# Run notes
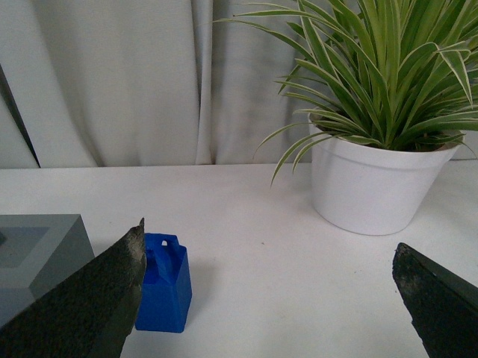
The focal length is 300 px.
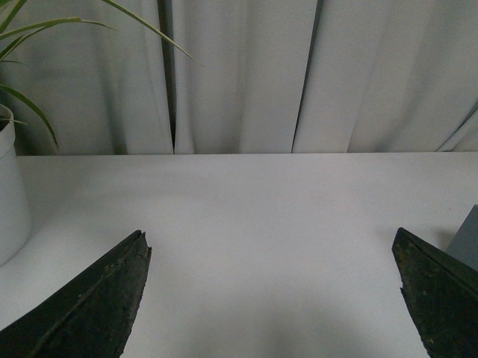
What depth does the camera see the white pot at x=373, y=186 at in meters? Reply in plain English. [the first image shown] Along the camera's viewing axis, the white pot at x=373, y=186 is 0.352m out.
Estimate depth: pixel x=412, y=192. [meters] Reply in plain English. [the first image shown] The depth at pixel x=412, y=192 is 0.358m.
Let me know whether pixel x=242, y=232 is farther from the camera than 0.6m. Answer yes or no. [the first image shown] No
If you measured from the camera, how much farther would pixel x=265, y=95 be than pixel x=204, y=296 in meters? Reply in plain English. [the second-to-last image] Taking pixel x=204, y=296 as the reference, pixel x=265, y=95 is farther away by 0.199m.
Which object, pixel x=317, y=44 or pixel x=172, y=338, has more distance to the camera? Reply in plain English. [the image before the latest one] Of the pair pixel x=317, y=44 and pixel x=172, y=338, the one farther out is pixel x=317, y=44.
